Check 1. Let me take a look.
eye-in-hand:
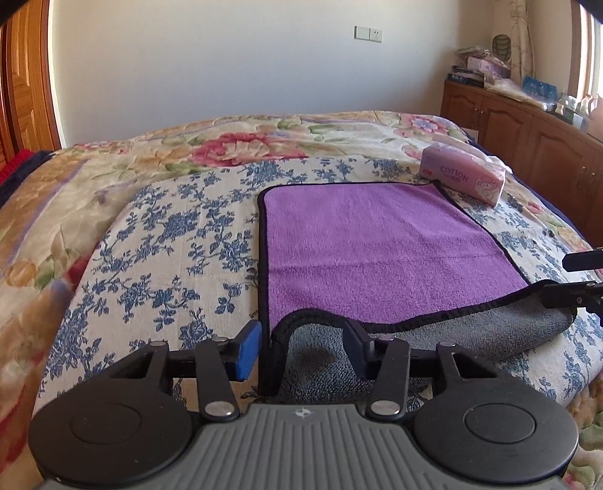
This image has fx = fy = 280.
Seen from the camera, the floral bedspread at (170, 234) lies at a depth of 11.9 in.
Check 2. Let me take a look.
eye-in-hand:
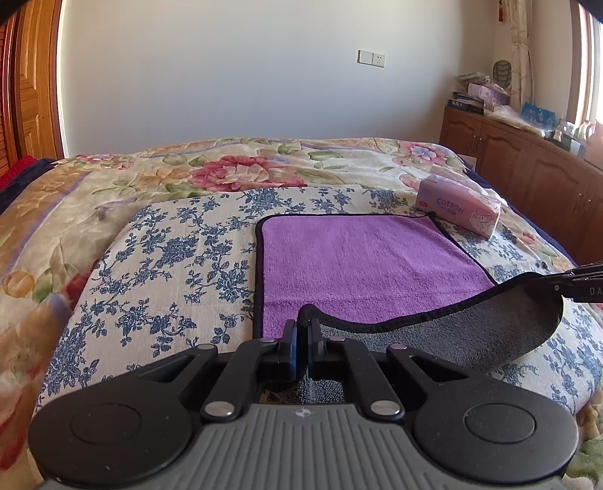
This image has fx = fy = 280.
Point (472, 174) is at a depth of 32.1 in.
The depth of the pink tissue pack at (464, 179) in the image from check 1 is 16.0 in.
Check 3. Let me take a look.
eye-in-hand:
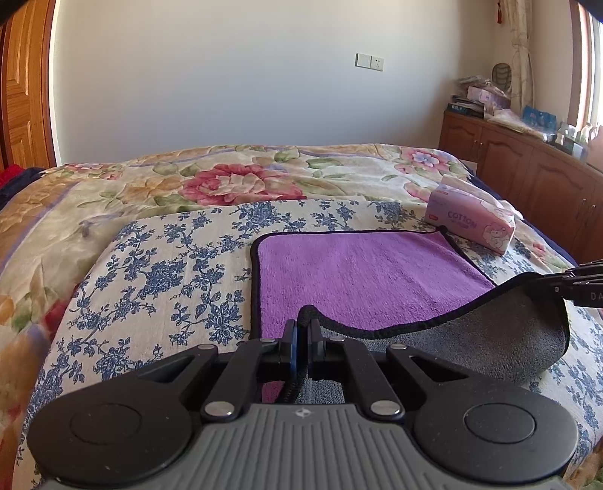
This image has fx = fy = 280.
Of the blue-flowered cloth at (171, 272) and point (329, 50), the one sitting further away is point (329, 50).
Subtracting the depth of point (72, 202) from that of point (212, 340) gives -9.1 in.
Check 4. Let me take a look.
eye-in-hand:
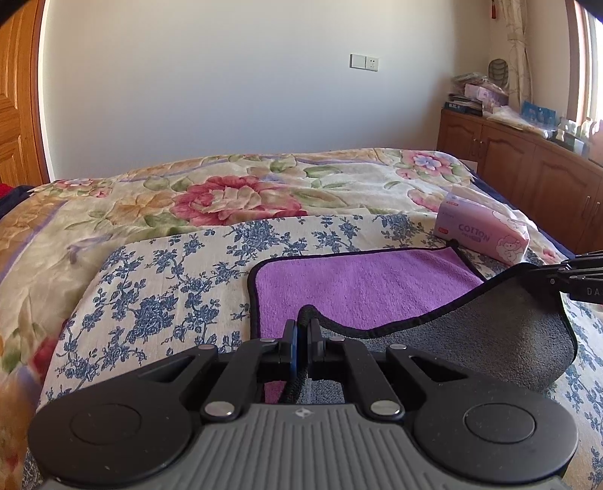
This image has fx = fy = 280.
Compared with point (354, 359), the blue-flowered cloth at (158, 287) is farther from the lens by 7.9 in.
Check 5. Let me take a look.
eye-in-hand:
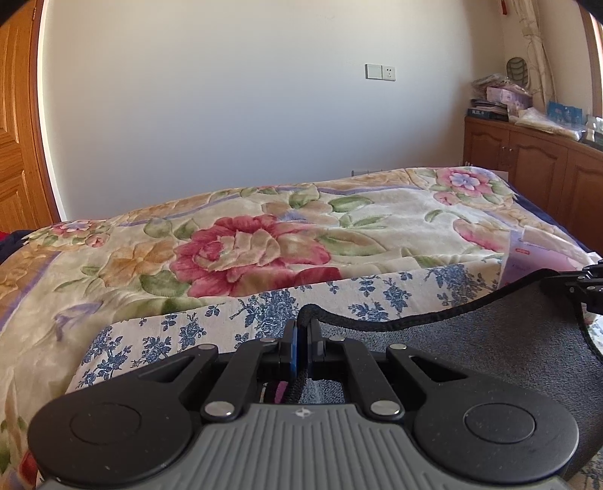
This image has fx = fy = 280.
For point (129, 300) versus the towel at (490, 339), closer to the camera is the towel at (490, 339).
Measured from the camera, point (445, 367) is 3.0 in away.
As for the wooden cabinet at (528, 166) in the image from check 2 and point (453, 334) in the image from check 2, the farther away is the wooden cabinet at (528, 166) in the image from check 2.
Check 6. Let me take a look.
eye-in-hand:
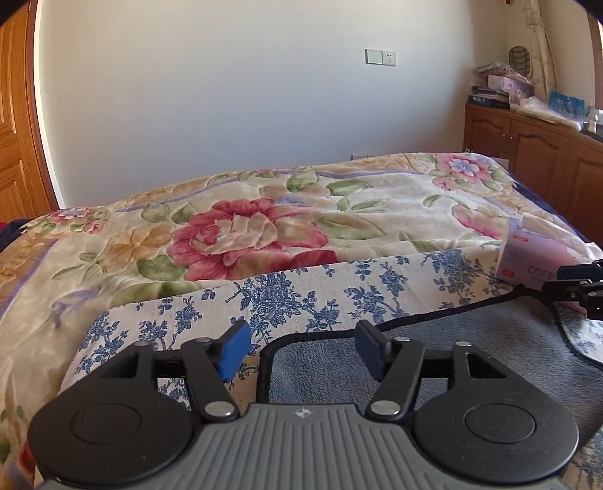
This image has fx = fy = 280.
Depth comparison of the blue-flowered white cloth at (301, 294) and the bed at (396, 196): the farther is the bed.
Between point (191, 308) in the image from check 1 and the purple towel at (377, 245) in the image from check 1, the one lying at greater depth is the purple towel at (377, 245) in the image from check 1.
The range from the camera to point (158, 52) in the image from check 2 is 41.8 in.
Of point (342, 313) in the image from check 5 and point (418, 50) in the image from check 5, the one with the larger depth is point (418, 50) in the image from check 5.
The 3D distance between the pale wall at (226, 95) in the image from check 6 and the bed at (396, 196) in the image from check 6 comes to 41.5 in.
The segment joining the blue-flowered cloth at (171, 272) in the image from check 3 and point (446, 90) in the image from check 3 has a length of 77.1 in.
